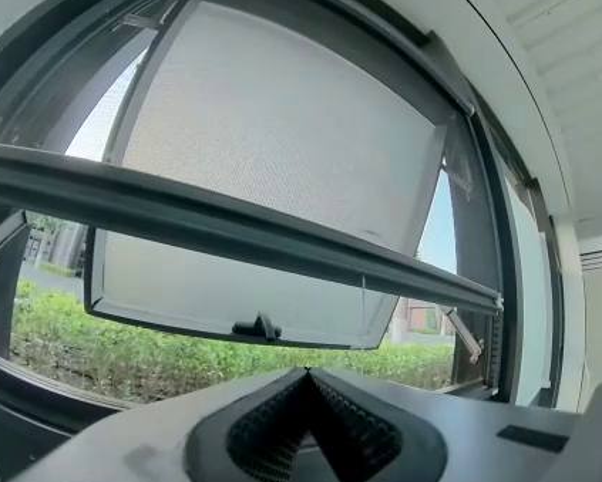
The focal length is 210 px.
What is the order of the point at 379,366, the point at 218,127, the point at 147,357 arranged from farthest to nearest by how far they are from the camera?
the point at 379,366 → the point at 147,357 → the point at 218,127

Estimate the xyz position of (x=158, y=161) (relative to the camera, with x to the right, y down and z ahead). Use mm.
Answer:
(-288, -168, 386)

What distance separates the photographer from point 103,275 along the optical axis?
1.182 ft

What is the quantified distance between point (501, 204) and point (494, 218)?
0.05 m

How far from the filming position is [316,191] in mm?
517

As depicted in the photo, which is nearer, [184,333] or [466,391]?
[466,391]

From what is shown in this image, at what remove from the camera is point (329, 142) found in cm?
51.4

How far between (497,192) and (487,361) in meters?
0.41

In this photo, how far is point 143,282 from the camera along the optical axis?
396 millimetres

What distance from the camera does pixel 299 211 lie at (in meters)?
0.51

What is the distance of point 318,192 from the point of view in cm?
51.9

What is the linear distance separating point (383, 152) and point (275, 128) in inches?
12.10

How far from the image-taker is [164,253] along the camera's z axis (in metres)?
0.41

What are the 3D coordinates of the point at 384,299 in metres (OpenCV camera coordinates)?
(0.262, 0.179, 0.625)

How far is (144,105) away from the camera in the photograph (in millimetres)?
357

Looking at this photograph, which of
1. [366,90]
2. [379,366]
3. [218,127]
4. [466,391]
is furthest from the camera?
[379,366]

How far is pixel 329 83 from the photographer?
0.49m

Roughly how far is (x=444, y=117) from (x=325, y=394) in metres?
0.81

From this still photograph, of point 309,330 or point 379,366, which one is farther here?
point 379,366

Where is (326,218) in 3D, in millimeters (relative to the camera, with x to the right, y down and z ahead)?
(64, -57, 533)

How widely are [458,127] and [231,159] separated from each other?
66.3 centimetres

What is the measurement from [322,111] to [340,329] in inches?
23.12

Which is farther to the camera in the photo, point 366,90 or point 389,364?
point 389,364
